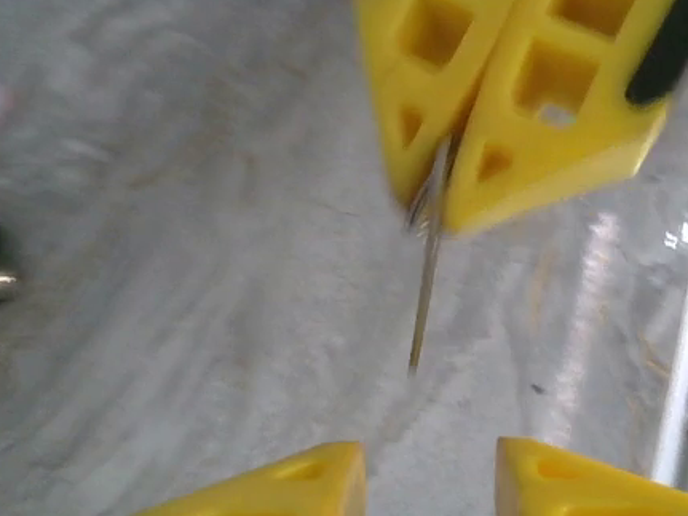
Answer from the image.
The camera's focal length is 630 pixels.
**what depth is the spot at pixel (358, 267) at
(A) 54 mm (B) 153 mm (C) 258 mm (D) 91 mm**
C

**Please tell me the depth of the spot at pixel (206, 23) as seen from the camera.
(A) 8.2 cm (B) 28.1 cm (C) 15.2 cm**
B

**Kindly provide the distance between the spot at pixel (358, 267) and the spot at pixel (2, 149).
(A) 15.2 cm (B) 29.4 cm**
A

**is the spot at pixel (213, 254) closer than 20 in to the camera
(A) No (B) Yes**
B

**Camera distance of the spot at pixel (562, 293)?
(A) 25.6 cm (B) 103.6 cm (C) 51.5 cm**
A

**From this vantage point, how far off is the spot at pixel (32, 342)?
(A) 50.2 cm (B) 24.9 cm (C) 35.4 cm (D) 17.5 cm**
B

